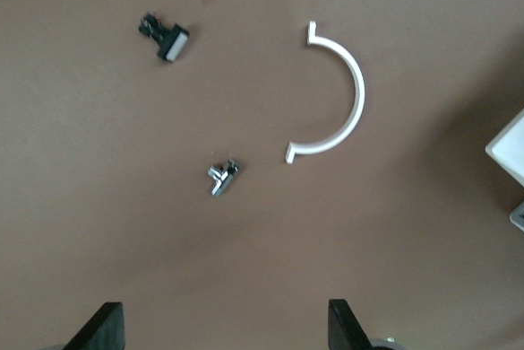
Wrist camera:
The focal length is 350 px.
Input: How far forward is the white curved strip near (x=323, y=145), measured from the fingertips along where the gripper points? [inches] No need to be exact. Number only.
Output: 14
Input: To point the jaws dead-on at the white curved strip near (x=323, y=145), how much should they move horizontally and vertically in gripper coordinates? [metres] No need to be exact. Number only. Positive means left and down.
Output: -0.12, -0.08
